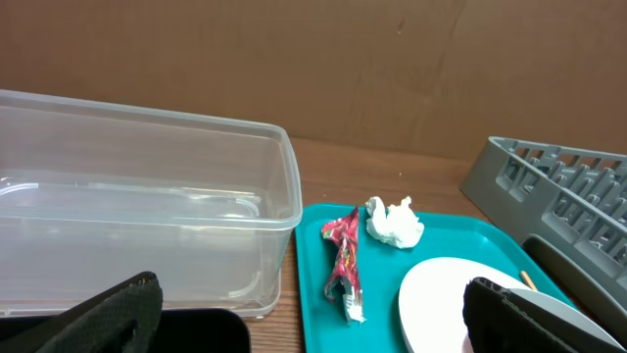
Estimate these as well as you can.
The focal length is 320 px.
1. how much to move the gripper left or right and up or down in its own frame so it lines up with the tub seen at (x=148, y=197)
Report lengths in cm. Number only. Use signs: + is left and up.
(19.5, -11.4)
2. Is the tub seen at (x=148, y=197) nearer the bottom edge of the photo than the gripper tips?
Nope
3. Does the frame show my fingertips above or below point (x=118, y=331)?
Above
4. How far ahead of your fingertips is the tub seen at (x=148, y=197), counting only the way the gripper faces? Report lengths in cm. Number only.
25.4
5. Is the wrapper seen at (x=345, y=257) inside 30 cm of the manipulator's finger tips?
Yep
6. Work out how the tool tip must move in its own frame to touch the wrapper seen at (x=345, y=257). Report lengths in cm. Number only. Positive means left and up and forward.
(-2.9, -12.5, 16.3)
